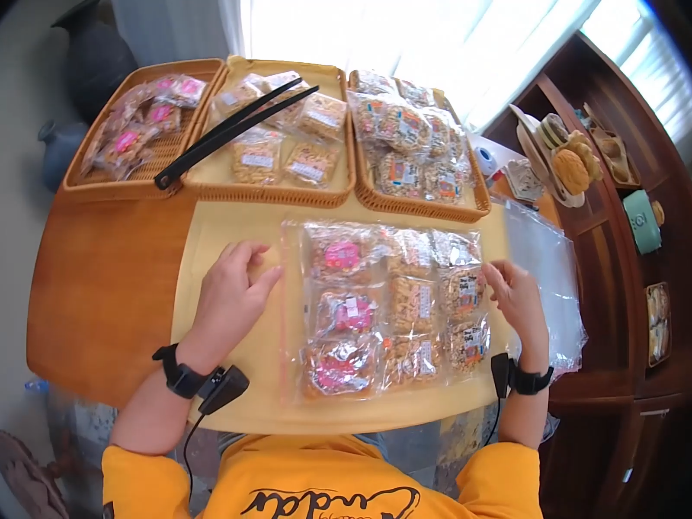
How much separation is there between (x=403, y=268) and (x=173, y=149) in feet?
1.352

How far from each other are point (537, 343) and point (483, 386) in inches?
5.09

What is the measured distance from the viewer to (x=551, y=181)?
0.365 metres

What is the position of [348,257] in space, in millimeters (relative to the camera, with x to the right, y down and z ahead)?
(3, -3, 344)

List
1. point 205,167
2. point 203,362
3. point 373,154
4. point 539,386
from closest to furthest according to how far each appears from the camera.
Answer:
1. point 203,362
2. point 539,386
3. point 205,167
4. point 373,154

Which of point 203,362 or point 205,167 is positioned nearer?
point 203,362

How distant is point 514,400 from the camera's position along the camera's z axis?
284 mm

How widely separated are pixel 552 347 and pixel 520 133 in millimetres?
441

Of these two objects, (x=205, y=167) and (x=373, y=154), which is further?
(x=373, y=154)

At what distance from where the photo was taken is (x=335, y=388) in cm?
29.3

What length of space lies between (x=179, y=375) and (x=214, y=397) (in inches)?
2.20

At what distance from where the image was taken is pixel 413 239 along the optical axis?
1.212ft

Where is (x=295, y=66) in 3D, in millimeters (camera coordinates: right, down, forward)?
(-94, -393, 429)

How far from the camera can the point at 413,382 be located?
1.046 ft

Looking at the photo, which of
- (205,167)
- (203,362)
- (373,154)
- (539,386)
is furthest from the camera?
(373,154)

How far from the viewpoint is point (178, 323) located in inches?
10.79

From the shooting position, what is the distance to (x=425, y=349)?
32.7 cm

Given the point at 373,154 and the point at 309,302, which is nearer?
the point at 309,302

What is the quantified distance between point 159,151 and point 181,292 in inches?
9.88

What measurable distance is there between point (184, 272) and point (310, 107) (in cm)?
30.1

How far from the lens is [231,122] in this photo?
316 mm

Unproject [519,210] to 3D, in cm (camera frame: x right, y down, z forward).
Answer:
(36.3, -10.3, 46.4)

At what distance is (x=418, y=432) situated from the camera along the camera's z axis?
0.959m
